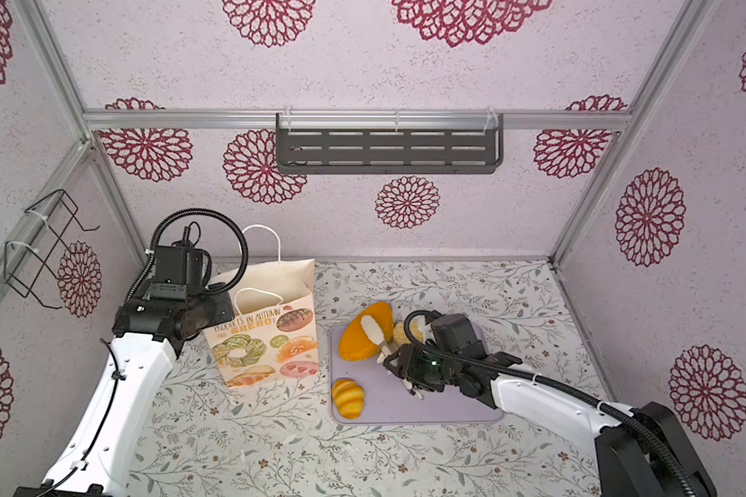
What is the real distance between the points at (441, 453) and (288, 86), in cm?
82.5
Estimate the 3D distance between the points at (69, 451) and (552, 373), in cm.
96.6
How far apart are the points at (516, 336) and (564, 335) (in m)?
0.120
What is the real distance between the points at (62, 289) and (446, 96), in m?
0.906
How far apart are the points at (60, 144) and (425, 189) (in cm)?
83.1
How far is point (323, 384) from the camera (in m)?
0.994
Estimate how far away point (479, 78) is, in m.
0.897
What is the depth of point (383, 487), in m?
0.847
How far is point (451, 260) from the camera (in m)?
1.239
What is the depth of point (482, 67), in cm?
88.6
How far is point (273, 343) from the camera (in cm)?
87.7
